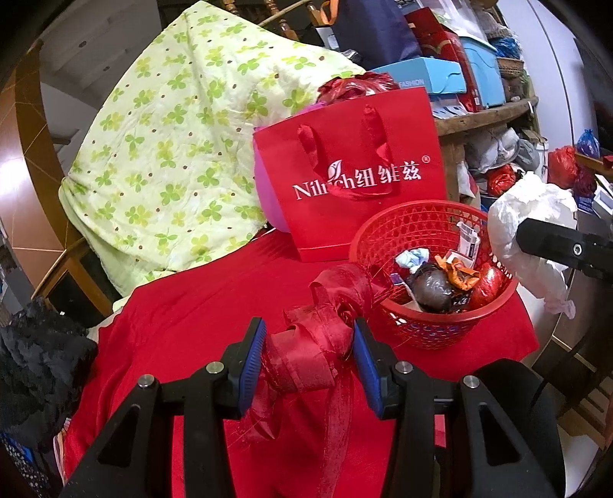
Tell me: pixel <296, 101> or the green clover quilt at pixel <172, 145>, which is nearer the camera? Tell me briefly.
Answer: Pixel <296, 101> is closer.
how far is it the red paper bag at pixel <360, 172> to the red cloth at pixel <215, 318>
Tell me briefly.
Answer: I get 486 millimeters.
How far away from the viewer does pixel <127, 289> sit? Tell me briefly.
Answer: 975 millimeters, roughly.
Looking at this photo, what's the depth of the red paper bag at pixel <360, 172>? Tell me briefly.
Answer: Roughly 418 millimeters.
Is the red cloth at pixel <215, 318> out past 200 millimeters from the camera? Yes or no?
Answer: Yes.
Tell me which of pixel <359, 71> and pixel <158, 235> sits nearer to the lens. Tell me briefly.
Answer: It looks like pixel <359, 71> is nearer.
